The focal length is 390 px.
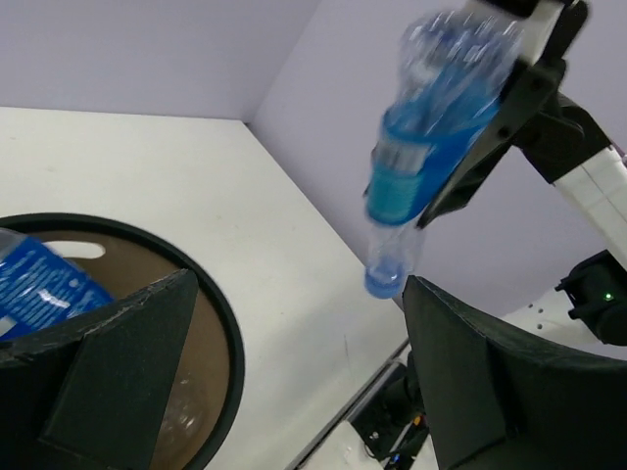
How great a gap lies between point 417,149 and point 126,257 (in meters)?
0.23

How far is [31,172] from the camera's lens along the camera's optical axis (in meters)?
0.56

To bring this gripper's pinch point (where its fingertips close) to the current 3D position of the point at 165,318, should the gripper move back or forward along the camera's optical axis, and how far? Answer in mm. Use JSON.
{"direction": "back", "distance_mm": 28}

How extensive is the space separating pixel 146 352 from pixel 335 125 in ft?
2.89

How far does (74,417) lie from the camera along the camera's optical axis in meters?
0.08

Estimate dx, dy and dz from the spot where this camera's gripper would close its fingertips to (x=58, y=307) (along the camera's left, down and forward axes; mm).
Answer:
(130, 20, 53)

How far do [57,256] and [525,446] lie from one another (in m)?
0.24

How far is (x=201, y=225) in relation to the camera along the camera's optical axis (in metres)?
0.69

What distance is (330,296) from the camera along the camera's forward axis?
0.77 m

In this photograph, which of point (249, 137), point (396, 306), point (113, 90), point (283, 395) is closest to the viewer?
point (283, 395)

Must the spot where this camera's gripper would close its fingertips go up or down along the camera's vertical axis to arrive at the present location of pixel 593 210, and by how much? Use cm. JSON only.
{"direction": "up", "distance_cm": 4.4}

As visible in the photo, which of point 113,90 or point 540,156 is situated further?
point 113,90

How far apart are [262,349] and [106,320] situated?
51.9cm

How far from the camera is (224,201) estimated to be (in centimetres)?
77.2

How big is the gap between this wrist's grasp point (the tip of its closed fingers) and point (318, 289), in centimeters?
61.4

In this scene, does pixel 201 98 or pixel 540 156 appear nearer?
pixel 540 156

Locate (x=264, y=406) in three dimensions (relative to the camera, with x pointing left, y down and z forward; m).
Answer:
(0.068, 0.231, 0.526)

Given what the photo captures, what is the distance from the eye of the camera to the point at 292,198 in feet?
3.03

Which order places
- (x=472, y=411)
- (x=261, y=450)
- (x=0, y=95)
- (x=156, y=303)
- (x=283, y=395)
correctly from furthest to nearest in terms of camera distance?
(x=0, y=95) > (x=283, y=395) > (x=261, y=450) > (x=156, y=303) > (x=472, y=411)

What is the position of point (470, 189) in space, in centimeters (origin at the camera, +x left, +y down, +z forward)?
(-11.2, -3.5, 27.4)

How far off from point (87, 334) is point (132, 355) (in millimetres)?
20

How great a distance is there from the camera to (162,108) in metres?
0.83

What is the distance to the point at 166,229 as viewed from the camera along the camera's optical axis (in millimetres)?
636

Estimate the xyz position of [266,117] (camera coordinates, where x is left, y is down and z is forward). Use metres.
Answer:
(0.126, -0.329, 1.039)

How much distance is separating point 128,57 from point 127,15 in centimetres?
7.7

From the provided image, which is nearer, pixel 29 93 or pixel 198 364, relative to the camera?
pixel 198 364

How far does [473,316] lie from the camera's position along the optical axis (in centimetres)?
9.9
